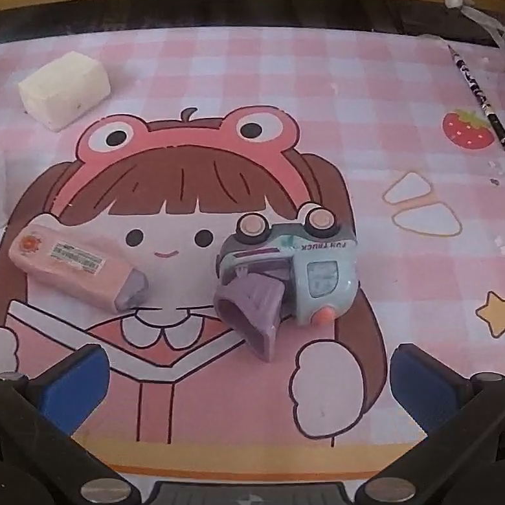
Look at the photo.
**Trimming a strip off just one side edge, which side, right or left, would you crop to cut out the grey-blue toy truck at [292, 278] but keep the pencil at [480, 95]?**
left

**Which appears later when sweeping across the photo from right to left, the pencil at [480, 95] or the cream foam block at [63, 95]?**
the cream foam block

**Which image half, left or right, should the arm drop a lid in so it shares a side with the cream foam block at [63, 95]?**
left

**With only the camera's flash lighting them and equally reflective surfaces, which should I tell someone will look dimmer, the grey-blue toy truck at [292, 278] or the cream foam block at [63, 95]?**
the cream foam block

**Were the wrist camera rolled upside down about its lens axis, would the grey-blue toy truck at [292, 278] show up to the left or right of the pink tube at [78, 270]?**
left

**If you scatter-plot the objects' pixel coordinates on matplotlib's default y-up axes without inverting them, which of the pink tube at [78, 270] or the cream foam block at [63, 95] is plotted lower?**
the cream foam block

